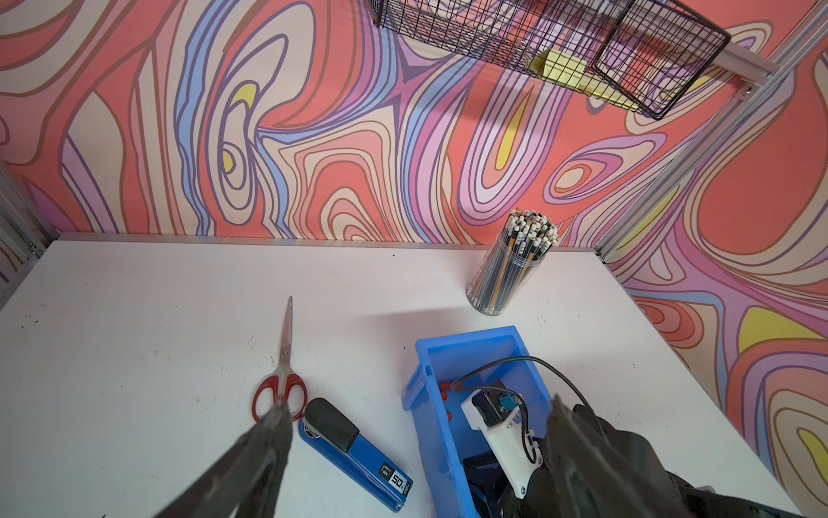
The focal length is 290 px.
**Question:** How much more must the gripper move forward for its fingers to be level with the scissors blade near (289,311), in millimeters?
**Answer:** 306mm.

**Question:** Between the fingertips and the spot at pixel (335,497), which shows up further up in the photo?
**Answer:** The fingertips.

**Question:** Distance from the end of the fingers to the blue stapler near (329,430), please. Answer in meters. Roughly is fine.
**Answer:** 0.27m.

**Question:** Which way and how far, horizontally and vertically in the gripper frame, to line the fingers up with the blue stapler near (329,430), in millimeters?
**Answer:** 94mm to the left / 214mm down.

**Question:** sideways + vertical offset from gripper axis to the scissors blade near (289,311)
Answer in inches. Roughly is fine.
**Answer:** 8in to the left / 8in down.

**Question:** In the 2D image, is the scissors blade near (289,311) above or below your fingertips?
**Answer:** Above.

